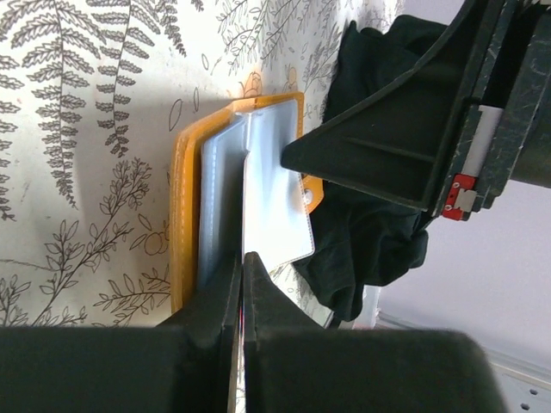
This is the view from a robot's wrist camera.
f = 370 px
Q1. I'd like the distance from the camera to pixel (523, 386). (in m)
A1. 0.662

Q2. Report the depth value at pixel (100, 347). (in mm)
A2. 31

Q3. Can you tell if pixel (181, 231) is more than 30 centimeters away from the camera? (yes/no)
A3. No

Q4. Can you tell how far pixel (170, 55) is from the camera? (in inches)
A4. 5.0

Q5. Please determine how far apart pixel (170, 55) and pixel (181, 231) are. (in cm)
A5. 6.2

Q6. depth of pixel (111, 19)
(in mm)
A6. 104

